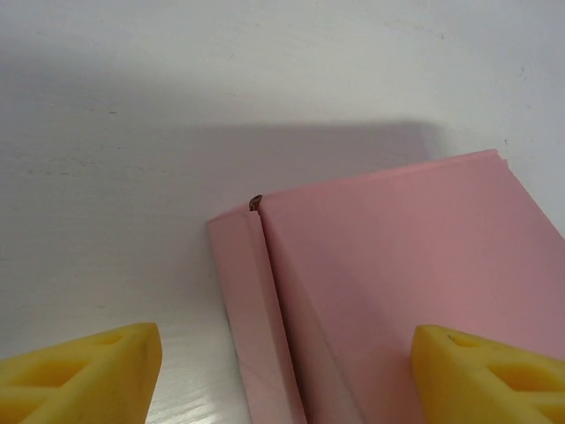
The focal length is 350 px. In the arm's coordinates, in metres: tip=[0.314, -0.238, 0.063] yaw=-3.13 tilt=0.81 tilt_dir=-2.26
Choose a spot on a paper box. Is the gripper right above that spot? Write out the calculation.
Paper box: pixel (398, 283)
Spot straight below the gripper: (270, 334)
Offset right in the picture ≈ 0.034 m
Offset up in the picture ≈ 0.014 m
Picture right, in the arm's axes = (cos(yaw), sin(yaw)) = (cos(-3.13), sin(-3.13)) = (-1.000, -0.012)
Picture up, in the arm's axes = (-sin(yaw), cos(yaw)) = (0.012, -1.000)
Move = offset right × picture right + offset up × picture up = 0.034 × (-1.000, -0.012) + 0.014 × (0.012, -1.000) = (-0.034, -0.014) m
Goal = tip + move = (0.314, -0.238) + (-0.034, -0.014) = (0.280, -0.252) m
Distance to move = √((-0.034)² + (-0.014)²) = 0.037 m
Lined up (within 0.02 m)? 0.037 ≥ 0.02, so no
